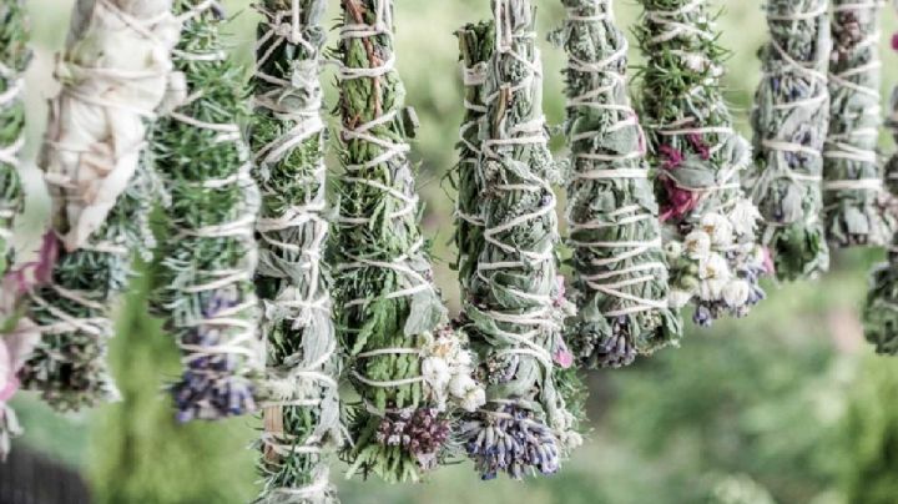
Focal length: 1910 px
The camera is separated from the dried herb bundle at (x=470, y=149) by 76.6 cm.
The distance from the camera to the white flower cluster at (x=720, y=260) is 79.4 cm.
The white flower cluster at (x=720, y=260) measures 3.9 cm across.
